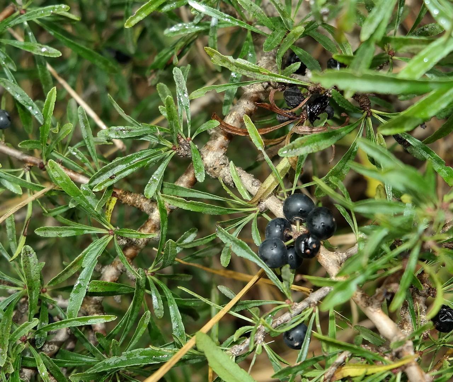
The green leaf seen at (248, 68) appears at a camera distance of 137 mm.
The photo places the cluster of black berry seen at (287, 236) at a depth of 138 mm.
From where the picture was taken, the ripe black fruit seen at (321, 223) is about 130 mm away.
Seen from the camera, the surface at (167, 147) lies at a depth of 153 mm.
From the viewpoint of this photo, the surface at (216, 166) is 162 mm away.
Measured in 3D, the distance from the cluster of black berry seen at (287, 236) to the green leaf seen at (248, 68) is 37 mm.
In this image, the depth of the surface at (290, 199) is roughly 138 mm.
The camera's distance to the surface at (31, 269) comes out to 148 mm.
